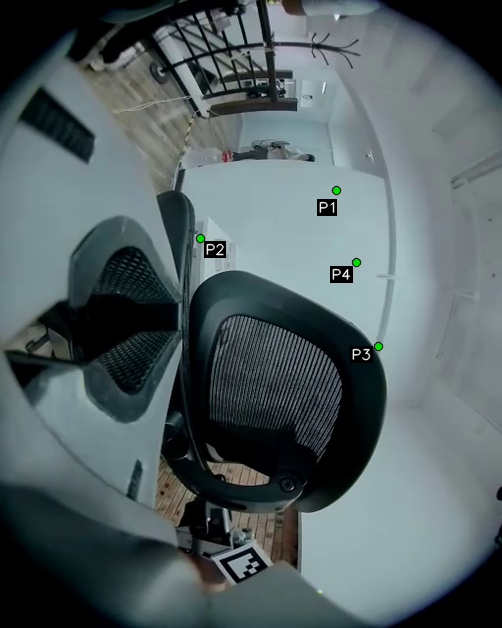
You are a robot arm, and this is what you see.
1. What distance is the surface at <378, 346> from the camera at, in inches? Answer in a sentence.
The depth is 45.5 inches.
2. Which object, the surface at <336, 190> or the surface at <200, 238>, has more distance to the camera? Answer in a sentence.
It's the surface at <336, 190>.
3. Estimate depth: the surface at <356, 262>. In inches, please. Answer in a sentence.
It's 42.2 inches away.
